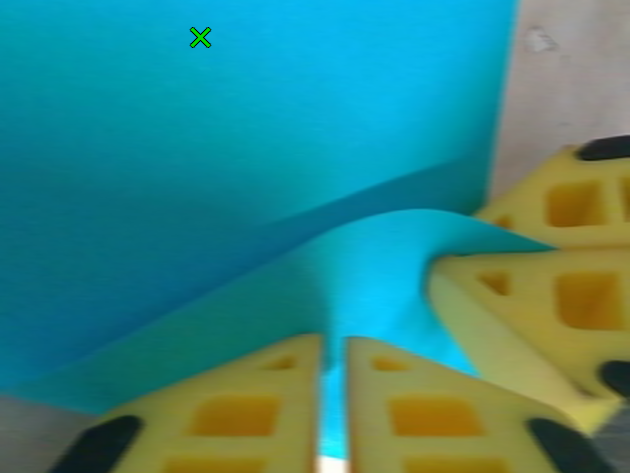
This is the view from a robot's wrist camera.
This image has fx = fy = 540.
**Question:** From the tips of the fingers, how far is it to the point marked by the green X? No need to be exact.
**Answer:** 6cm

